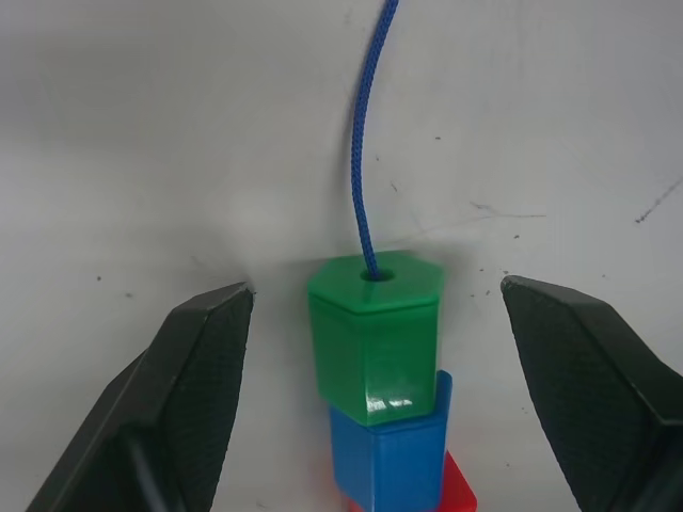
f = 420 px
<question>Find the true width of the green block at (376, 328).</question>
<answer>2.8 centimetres</answer>
